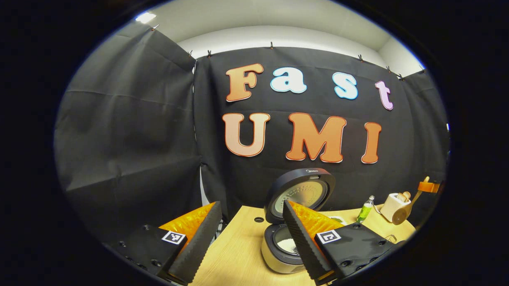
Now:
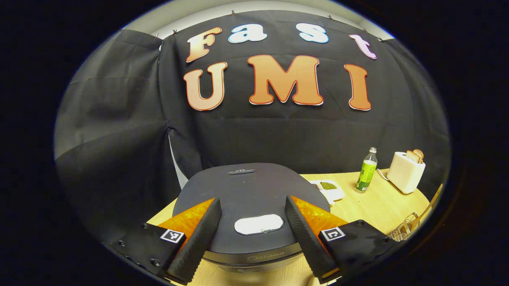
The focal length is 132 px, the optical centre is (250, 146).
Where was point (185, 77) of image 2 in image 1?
[224, 117]
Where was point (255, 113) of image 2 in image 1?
[287, 166]
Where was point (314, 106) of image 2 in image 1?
[335, 163]
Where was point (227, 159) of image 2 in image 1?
[256, 198]
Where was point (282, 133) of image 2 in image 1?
hidden
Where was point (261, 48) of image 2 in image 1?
[301, 103]
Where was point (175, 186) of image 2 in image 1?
hidden
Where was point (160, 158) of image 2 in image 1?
[190, 190]
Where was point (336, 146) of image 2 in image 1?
[345, 192]
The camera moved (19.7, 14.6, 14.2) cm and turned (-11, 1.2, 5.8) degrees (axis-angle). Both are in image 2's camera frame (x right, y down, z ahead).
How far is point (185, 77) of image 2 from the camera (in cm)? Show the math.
Match in image 1: (224, 117)
Lens distortion: too large to triangulate
Estimated depth ≈ 66.9 cm
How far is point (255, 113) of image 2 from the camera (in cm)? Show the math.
Match in image 1: (287, 166)
Lens distortion: too large to triangulate
Estimated depth ≈ 64.5 cm
